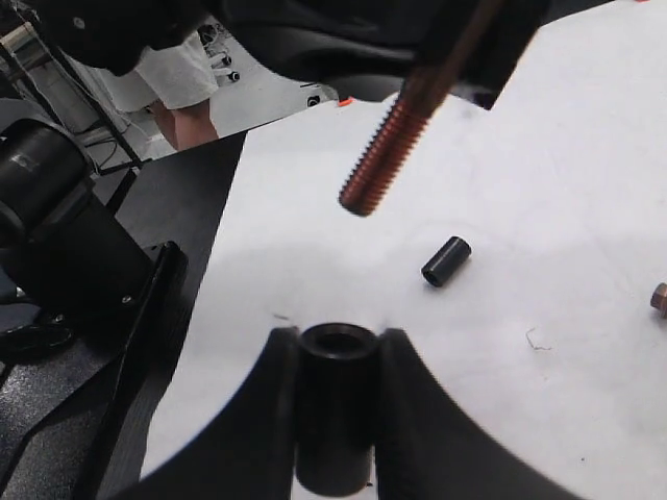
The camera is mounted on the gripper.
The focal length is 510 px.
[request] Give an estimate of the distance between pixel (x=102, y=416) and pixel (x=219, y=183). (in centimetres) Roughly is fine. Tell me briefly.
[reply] The distance from pixel (x=102, y=416) to pixel (x=219, y=183) is 28 cm.
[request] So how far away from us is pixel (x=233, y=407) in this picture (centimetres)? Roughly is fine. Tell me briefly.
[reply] In camera coordinates, pixel (x=233, y=407) has a depth of 8 cm.
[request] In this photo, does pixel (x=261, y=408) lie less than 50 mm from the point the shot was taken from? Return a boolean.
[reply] False
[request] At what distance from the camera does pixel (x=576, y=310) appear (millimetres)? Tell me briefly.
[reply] Pixel (x=576, y=310) lies at roughly 296 mm from the camera.
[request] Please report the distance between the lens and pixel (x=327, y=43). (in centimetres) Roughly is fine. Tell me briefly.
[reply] The z-distance from the camera to pixel (x=327, y=43) is 12 cm.
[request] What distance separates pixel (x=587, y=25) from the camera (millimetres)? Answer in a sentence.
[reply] In this image, the depth of pixel (x=587, y=25) is roughly 537 mm.
